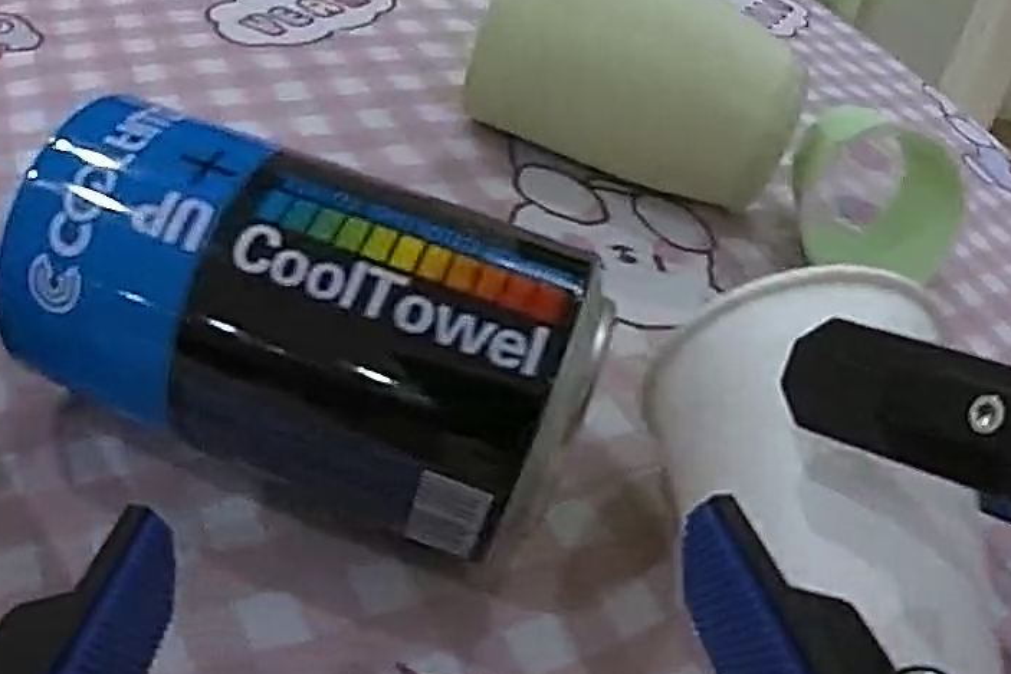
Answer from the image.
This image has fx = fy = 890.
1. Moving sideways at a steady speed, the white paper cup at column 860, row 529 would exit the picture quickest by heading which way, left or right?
right
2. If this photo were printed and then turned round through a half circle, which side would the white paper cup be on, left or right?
left
